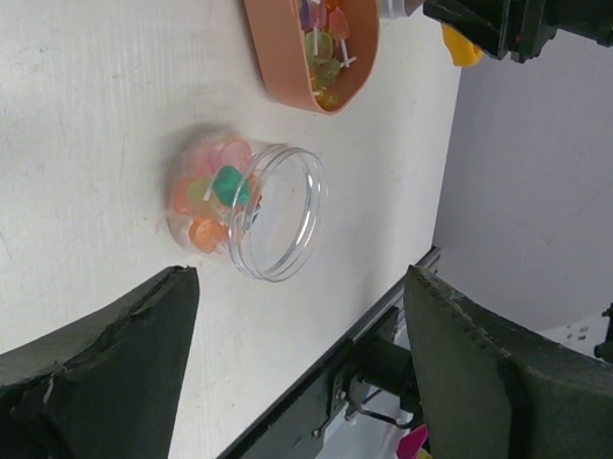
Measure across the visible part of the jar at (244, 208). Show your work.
True span ~ 7.1 cm
Opposite edges: (233, 263), (259, 143)
Span in the image = sqrt((259 - 233)**2 + (263 - 143)**2) = 123 px
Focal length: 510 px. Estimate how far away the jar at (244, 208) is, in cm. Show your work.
Depth = focal length * true span / span in the image = 510 * 7.1 / 123 = 29.4 cm
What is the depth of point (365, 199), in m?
0.55
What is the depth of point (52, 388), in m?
0.07
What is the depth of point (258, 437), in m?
0.48
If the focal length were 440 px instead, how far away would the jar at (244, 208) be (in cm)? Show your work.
Depth = focal length * true span / span in the image = 440 * 7.1 / 123 = 25.4 cm
